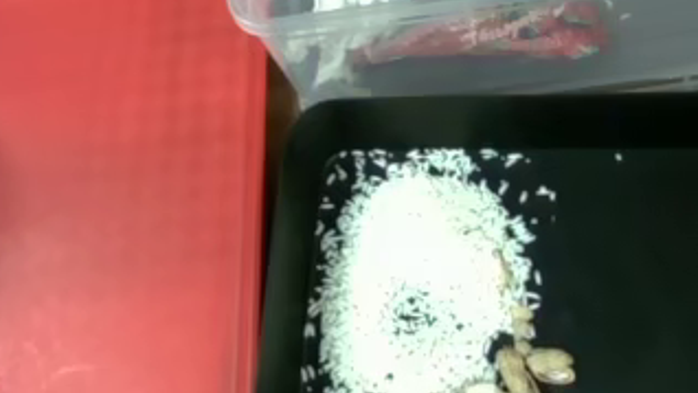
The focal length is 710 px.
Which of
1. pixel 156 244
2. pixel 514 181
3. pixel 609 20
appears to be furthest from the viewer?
pixel 156 244

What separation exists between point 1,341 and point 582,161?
321 mm

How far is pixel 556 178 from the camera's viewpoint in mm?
357

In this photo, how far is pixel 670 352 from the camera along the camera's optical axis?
0.320m

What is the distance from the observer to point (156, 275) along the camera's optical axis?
381 millimetres

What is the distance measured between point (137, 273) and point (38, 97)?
14.1 centimetres

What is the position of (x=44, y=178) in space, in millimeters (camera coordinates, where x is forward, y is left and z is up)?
(416, 178, 11)

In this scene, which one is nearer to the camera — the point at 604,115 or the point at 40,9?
the point at 604,115

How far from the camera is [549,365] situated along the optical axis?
1.055 feet

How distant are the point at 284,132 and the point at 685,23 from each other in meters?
0.207

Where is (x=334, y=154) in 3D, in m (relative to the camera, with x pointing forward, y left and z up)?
(0.384, 0.008, 0.023)

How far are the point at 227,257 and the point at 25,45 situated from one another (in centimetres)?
21.0

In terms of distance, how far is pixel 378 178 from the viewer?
1.231ft

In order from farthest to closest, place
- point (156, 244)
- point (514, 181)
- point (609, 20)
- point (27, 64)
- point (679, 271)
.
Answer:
point (27, 64)
point (156, 244)
point (514, 181)
point (679, 271)
point (609, 20)

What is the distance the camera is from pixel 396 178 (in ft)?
1.223

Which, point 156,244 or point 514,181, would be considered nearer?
point 514,181

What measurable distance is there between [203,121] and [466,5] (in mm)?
183

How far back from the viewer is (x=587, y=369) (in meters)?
0.324

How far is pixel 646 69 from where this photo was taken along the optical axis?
1.144 ft

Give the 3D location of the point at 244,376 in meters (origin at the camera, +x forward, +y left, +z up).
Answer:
(0.345, 0.050, -0.086)

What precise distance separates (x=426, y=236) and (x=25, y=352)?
0.222 meters

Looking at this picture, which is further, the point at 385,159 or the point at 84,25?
the point at 84,25

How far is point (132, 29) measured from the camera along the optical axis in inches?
17.41
